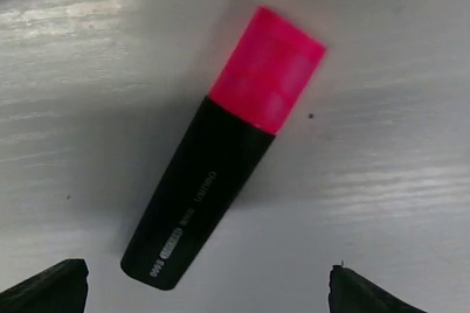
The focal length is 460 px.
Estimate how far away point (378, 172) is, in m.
0.176
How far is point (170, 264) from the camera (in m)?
0.171
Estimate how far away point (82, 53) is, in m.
0.148
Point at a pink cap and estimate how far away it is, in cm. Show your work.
Pixel: (268, 69)
Edge pixels: (239, 118), (294, 27)
Size in pixels = √((294 - 239)² + (118 - 27)²) = 106 px
Real size ≈ 3.2 cm
Distance = focal length · real size / size in pixels = 460 · 3.2 / 106 = 13.9 cm
